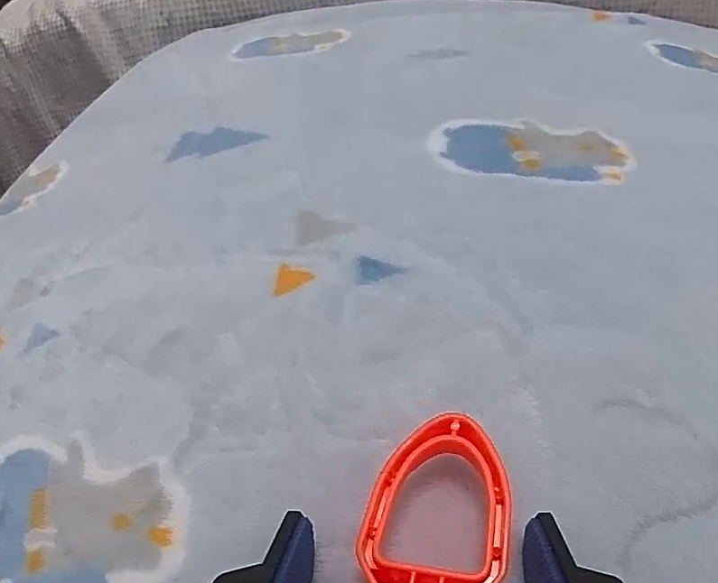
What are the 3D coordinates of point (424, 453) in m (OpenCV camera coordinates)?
(0.015, 0.038, 0.127)

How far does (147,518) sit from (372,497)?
0.063 metres

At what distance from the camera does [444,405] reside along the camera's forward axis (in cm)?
14.5

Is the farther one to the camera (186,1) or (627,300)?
(186,1)

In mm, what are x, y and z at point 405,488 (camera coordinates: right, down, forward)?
(11, 48, 130)

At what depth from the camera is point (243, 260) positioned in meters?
0.201

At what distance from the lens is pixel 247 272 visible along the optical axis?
0.641 feet

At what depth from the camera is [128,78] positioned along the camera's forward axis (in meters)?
0.398

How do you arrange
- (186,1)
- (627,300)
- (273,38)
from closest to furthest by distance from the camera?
(627,300)
(273,38)
(186,1)

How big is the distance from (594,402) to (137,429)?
13.2 cm

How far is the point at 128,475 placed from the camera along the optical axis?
14.3 cm

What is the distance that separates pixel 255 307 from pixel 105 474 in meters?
0.072

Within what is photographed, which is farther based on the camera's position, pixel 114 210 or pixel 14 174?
pixel 14 174

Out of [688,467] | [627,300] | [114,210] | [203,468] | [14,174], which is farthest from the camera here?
[14,174]

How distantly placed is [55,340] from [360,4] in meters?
0.360

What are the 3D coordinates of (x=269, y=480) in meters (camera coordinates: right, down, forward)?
(-0.024, 0.048, 0.136)

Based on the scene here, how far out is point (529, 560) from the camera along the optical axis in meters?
0.103

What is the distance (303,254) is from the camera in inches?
7.80

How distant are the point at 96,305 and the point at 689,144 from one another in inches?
10.66

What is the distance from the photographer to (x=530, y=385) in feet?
0.476

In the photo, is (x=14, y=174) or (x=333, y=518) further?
(x=14, y=174)

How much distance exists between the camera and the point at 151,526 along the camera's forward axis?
131 mm

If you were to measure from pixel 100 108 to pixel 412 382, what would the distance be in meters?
0.331
